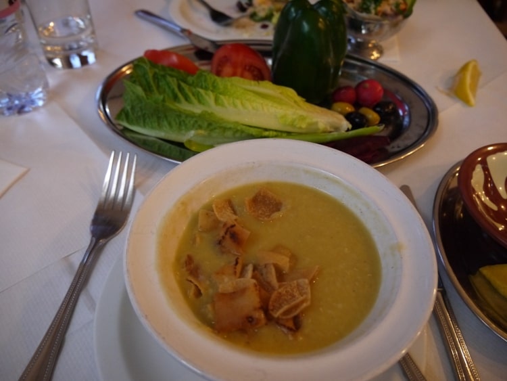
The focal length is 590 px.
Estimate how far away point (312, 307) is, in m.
0.387
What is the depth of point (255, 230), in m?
0.424
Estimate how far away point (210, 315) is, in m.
0.382
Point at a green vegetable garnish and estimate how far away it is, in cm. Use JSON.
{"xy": [222, 110], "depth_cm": 54.2}
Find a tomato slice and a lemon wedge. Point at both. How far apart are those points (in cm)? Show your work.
Tomato slice: at (240, 63), depth ≈ 59.1 cm
Lemon wedge: at (467, 82), depth ≈ 59.4 cm
Gap across the image ≈ 23.1 cm
Depth gap = 59.4 - 59.1 = 0.3 cm
Total distance = sqrt(gap across the image^2 + depth gap^2) = sqrt(23.1^2 + 0.3^2) = 23.1 cm
